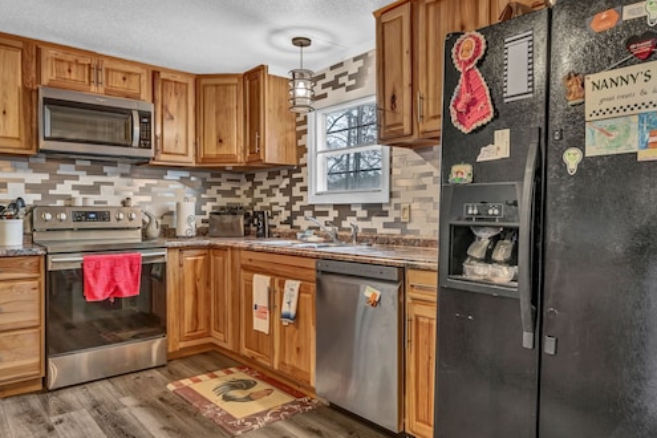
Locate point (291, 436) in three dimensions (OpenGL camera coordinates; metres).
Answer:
(-0.18, -1.09, -2.37)

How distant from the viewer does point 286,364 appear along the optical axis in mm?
2979

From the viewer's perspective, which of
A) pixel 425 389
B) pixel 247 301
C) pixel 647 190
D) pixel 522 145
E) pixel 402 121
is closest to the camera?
pixel 647 190

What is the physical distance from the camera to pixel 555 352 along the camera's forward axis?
4.84ft

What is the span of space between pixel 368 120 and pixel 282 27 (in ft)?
3.03

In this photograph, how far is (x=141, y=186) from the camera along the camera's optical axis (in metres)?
4.09

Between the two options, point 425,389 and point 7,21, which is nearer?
point 425,389

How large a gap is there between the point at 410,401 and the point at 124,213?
8.55 ft

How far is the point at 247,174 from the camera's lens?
4669 millimetres

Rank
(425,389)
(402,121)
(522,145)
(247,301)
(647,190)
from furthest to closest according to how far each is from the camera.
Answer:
(247,301) → (402,121) → (425,389) → (522,145) → (647,190)

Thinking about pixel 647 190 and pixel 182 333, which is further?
pixel 182 333

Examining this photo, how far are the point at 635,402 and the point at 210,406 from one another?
2150 millimetres

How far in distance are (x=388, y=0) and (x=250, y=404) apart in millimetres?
2467

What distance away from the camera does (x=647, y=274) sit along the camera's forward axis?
1283mm

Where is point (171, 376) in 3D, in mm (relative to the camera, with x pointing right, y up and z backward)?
(-1070, -1076, -3255)

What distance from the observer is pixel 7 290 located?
2884 mm

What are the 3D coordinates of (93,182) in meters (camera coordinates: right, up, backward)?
(-1.90, 0.30, -3.86)

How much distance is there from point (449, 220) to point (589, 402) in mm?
753

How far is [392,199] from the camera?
10.5ft

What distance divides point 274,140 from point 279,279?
4.68ft

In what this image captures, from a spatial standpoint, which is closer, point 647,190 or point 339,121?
point 647,190

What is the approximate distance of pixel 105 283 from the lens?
3.18 metres

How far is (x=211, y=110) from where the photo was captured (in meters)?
4.12
